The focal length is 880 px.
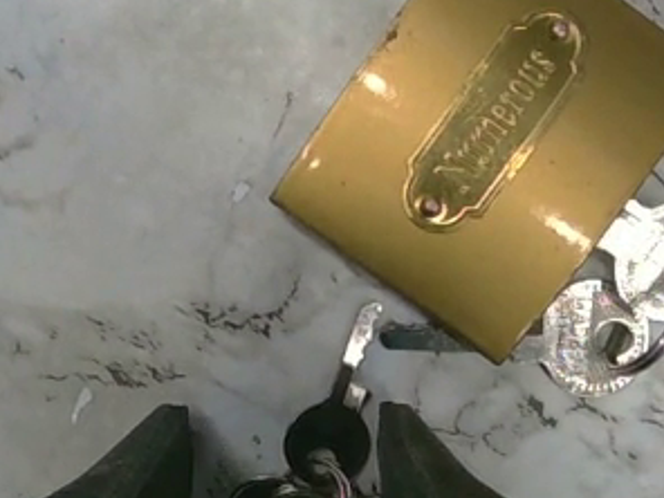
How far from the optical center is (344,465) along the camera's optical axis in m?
0.151

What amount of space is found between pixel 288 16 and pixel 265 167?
0.025 m

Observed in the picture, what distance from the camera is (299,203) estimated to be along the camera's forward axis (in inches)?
5.40

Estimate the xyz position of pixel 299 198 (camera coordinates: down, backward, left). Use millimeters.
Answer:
(-8, -137, 5)

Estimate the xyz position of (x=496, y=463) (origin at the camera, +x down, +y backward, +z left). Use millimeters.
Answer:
(37, -151, -29)

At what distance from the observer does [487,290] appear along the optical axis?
0.446ft

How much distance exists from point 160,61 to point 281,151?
0.083ft

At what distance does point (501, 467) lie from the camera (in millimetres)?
151

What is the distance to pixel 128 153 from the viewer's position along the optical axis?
0.495ft

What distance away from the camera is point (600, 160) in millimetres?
134

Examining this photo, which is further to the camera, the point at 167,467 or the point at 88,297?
the point at 88,297

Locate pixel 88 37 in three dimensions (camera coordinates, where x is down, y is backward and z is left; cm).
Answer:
(-3.6, -15.1, 4.1)

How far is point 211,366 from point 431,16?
0.068 m

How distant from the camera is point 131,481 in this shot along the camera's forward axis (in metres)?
0.106

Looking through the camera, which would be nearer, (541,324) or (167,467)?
(167,467)

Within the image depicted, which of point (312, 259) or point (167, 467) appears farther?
point (312, 259)

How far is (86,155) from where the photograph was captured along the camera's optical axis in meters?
0.151

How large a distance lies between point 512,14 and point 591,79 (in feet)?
0.050

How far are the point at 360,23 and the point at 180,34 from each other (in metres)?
0.030

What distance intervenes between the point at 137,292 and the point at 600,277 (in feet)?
0.259

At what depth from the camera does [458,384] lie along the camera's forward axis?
0.495 ft
